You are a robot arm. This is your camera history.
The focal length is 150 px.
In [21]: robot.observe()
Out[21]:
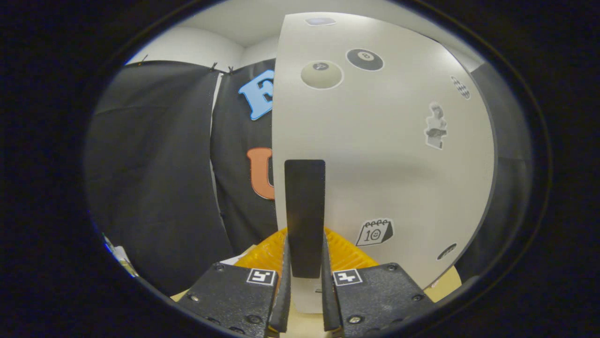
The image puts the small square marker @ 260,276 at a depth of 61 mm.
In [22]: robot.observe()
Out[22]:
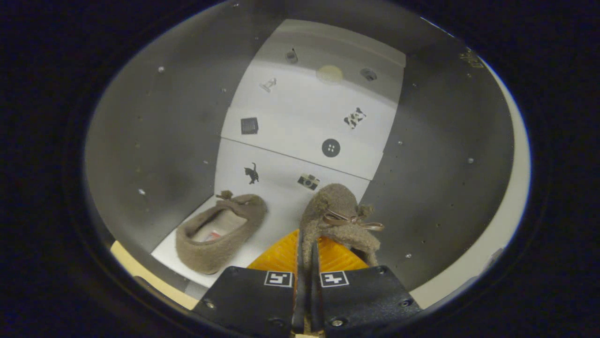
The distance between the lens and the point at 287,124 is 284 mm.
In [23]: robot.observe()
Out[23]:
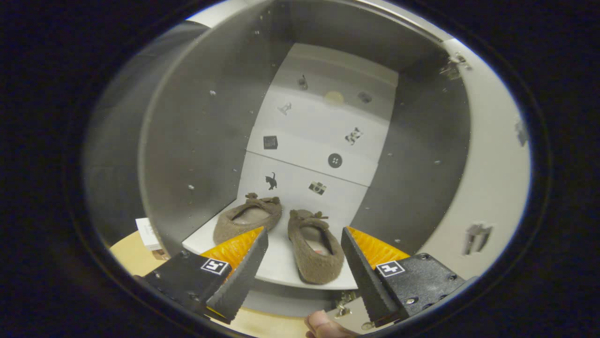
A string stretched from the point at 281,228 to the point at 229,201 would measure 158 mm.
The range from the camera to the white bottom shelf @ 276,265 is 221 mm.
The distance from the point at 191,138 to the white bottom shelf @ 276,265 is 266 mm.
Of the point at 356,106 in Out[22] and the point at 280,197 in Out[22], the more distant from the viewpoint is the point at 280,197 in Out[22].
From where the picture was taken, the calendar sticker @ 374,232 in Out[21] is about 152 mm away.
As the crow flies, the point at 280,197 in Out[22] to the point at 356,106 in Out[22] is 276 mm.
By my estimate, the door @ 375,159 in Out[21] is 142 mm from the camera.
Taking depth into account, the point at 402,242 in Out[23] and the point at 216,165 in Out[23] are 361 mm apart.
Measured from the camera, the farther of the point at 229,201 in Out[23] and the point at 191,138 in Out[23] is the point at 229,201 in Out[23].
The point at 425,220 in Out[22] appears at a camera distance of 141 mm.
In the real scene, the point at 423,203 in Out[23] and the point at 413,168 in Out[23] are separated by 82 mm, point to point.
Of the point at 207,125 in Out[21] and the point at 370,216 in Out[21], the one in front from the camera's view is the point at 370,216 in Out[21].
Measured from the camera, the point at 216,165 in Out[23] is 257 mm away.
